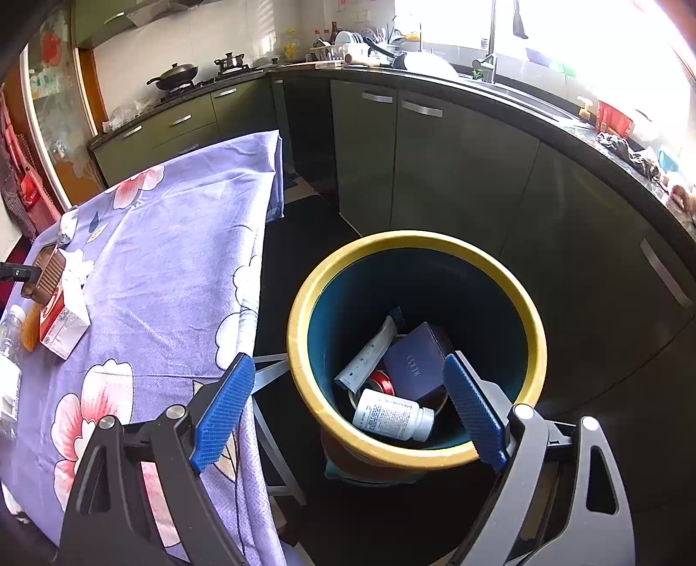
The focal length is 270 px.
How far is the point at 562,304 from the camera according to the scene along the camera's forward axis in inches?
15.71

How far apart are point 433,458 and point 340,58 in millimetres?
1528

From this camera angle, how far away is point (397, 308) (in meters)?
0.334

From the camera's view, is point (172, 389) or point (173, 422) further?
point (172, 389)

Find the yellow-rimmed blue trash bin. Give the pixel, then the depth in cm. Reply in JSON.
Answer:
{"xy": [418, 244], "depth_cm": 28.1}

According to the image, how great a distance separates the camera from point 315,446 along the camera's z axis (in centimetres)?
69.5

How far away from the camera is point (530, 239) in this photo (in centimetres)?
42.5

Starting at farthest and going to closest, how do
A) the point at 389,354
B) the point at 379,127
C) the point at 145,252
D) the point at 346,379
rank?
1. the point at 379,127
2. the point at 389,354
3. the point at 346,379
4. the point at 145,252

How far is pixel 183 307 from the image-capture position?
6.96 inches

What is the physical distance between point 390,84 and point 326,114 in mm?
462

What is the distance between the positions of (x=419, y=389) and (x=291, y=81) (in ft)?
4.722

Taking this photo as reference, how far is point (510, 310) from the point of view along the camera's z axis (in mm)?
236

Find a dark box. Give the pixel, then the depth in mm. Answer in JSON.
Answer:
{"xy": [416, 368], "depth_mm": 292}

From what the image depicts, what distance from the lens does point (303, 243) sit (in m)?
1.234

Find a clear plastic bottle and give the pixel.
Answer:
[9, 348]

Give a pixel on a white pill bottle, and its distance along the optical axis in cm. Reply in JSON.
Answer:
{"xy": [392, 416], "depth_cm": 25.0}

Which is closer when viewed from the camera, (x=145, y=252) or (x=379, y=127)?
(x=145, y=252)

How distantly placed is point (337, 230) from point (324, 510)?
1.151m

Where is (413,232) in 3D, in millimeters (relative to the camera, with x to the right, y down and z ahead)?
(74, -60, 280)

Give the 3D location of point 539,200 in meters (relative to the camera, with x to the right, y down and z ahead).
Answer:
(0.348, -0.155, 0.370)

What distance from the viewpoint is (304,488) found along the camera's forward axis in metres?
0.612
